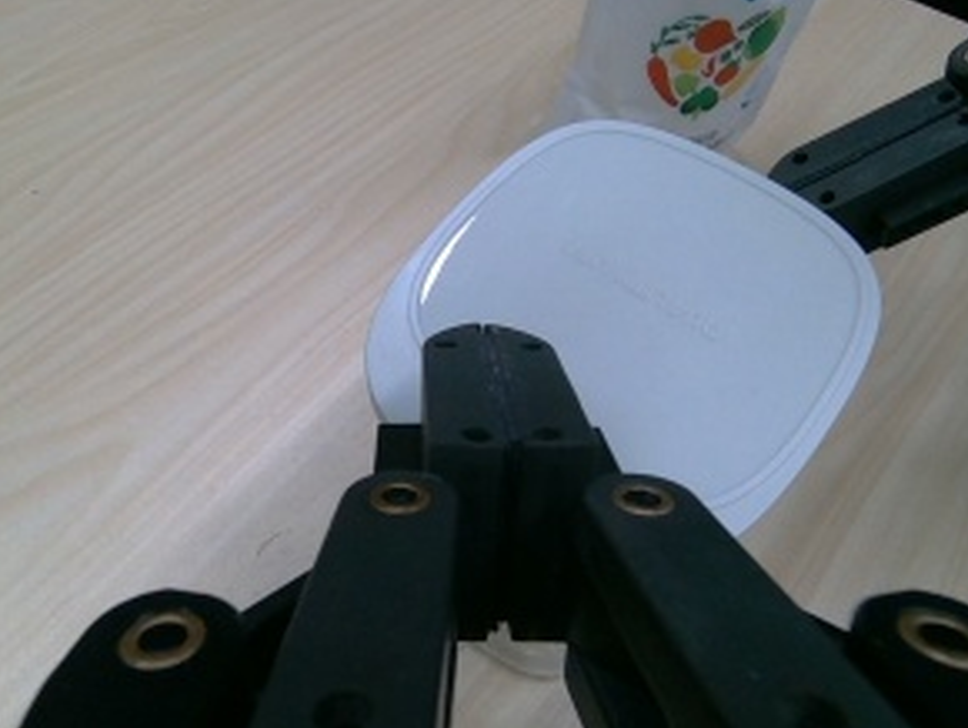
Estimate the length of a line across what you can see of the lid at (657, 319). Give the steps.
Physical size ≈ 7.5 cm
Edge pixels: (421, 245), (854, 381)
Apparent size = sqrt((854 - 421)^2 + (381 - 245)^2) = 454 px
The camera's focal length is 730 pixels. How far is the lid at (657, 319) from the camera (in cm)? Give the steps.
Distance from the camera = focal length * physical size / apparent size = 730 * 7.5 / 454 = 12.1 cm
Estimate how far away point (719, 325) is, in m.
0.115
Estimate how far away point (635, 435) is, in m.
0.108
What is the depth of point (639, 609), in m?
0.063
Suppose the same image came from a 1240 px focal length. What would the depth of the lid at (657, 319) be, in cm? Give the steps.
Distance from the camera = focal length * physical size / apparent size = 1240 * 7.5 / 454 = 20.5 cm
